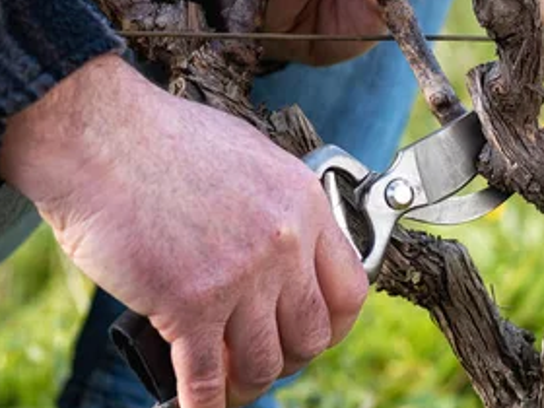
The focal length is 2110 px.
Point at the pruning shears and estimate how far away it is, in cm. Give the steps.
Location: (372, 222)
Edge pixels: (131, 366), (484, 140)
Span in the image = sqrt((484 - 131)^2 + (366 - 140)^2) = 419 px
Real span: about 19.2 cm
Distance from the camera = focal length * real span / span in the image = 2110 * 19.2 / 419 = 96.7 cm
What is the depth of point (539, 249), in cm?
176.7
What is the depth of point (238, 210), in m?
0.867
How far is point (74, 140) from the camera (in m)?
0.870
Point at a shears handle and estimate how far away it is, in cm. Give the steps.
Location: (156, 352)
Edge pixels: (136, 375), (340, 150)
Span in the image = sqrt((340 - 136)^2 + (375 - 150)^2) = 304 px
Real span: about 13.1 cm
Distance from the camera = focal length * real span / span in the image = 2110 * 13.1 / 304 = 90.9 cm
